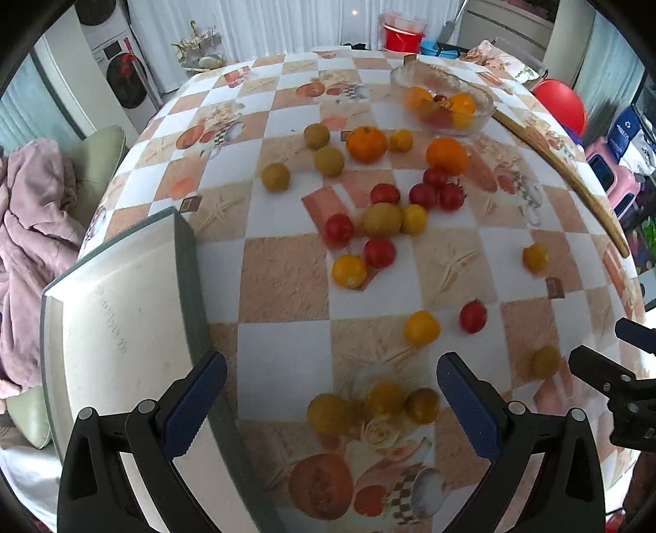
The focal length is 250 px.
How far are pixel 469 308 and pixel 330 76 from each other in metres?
0.377

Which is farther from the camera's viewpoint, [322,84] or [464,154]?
[322,84]

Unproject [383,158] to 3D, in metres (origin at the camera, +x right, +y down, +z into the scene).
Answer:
(0.051, -0.116, 0.218)

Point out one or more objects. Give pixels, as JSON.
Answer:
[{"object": "glass bowl", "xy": [443, 95]}]

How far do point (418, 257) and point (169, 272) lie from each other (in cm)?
19.6

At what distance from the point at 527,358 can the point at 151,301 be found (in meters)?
0.298

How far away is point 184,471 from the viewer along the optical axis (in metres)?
0.121

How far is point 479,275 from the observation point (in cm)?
17.0

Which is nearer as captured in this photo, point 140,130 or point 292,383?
point 292,383

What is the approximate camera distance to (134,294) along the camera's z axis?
169mm

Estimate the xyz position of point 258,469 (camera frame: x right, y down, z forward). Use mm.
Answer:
(-47, 125, 128)

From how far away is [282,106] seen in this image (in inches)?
10.48

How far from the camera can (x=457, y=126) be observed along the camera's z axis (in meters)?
0.207

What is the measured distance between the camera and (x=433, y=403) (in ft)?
0.411

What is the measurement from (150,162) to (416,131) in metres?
0.331

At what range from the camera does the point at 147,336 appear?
0.156 metres

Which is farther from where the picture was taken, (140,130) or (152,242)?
(140,130)

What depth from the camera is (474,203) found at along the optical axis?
0.195 metres
